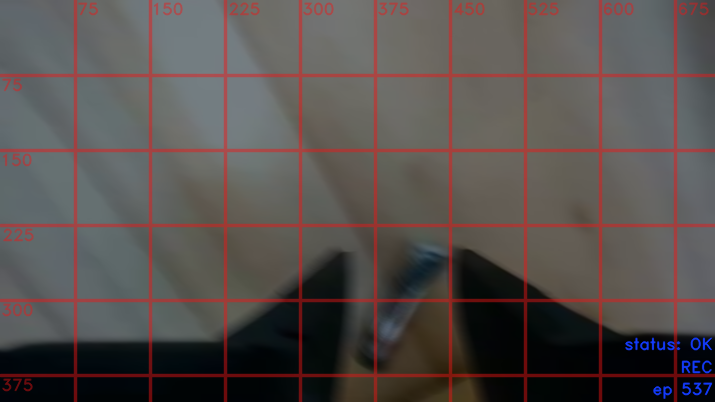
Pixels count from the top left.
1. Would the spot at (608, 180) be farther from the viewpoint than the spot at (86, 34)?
Yes
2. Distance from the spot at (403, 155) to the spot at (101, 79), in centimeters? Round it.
9 cm
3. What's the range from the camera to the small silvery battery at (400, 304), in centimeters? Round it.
12 cm
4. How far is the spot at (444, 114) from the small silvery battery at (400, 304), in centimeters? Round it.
6 cm
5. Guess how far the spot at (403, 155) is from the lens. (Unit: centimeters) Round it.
11 cm
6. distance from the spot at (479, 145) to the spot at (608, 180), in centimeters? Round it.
5 cm
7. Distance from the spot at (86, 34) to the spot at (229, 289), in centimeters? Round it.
8 cm
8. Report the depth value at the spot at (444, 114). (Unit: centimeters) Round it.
11 cm
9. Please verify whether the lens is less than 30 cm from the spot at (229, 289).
Yes
